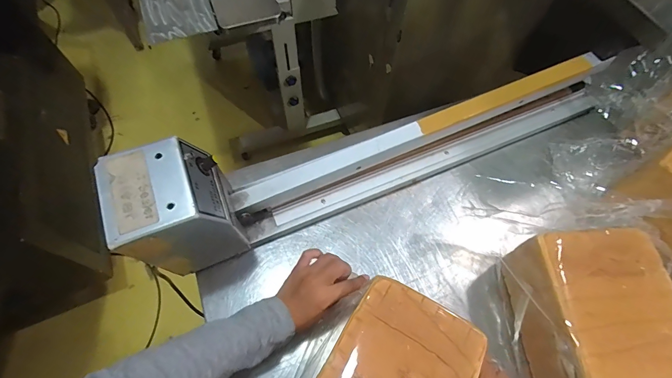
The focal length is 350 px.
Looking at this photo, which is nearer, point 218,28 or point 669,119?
point 669,119

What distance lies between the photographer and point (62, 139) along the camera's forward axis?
1268 millimetres

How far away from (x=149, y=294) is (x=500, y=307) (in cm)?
135.5

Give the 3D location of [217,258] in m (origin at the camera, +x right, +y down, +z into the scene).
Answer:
(-0.177, 0.104, 0.513)

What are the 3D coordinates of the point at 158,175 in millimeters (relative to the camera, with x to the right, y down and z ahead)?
(-191, -14, 372)

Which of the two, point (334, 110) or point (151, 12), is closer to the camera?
point (151, 12)

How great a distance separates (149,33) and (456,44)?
3.278ft

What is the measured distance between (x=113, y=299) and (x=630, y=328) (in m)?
1.56

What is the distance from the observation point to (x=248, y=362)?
0.40 m

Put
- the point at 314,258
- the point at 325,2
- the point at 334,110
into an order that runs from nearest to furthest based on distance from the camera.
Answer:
1. the point at 314,258
2. the point at 325,2
3. the point at 334,110

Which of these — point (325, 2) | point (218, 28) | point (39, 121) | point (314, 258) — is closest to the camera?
point (314, 258)

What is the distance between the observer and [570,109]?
2.130 ft

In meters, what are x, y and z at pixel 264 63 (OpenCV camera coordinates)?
(-0.330, -0.574, 1.586)

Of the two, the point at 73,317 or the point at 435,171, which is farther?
the point at 73,317

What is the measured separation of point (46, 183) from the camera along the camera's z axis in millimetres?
1230

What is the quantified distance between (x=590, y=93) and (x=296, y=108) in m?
0.99

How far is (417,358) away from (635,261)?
29.0cm

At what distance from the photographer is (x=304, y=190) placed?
0.54 metres

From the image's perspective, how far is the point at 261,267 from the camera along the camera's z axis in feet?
1.76

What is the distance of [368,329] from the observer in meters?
0.37

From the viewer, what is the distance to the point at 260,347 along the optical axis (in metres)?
0.41

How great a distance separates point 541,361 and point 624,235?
0.19m

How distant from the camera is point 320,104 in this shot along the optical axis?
1536mm
